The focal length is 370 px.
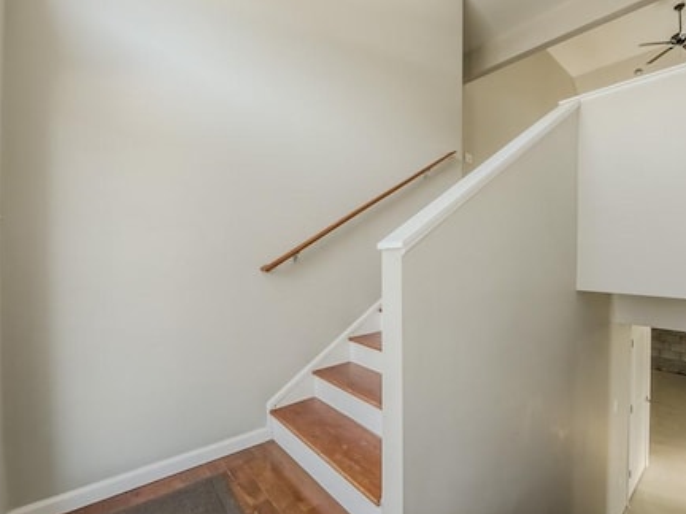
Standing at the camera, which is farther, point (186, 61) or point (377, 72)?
point (377, 72)

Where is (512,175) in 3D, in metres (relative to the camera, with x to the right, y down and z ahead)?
(0.80, -0.38, 1.61)

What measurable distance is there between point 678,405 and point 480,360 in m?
6.92

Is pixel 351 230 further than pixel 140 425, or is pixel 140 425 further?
pixel 351 230

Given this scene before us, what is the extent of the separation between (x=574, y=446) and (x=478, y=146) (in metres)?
3.04

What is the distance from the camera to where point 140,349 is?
1985 mm

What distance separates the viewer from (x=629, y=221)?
6.00 feet

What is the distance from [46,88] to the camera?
1.83m

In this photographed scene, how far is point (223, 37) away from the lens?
2.19 m

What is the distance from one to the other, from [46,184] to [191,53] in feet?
3.09

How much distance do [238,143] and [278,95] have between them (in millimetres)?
410

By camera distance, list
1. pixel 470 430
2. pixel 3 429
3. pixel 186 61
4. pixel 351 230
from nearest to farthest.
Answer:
1. pixel 470 430
2. pixel 3 429
3. pixel 186 61
4. pixel 351 230

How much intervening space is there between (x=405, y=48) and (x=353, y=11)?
48 cm

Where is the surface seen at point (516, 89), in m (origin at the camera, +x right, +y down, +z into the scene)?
(2.25, -2.14, 4.37)

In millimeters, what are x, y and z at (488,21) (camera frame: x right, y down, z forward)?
(1495, -2389, 3512)

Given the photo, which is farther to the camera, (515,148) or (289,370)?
(289,370)

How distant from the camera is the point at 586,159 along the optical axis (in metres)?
1.99

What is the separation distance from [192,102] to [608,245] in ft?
8.04

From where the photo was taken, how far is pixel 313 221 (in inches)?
95.7

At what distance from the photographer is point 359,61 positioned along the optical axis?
262 centimetres

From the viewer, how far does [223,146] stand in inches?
85.5

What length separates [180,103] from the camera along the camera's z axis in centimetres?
207

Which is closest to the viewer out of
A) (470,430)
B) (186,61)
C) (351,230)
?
(470,430)
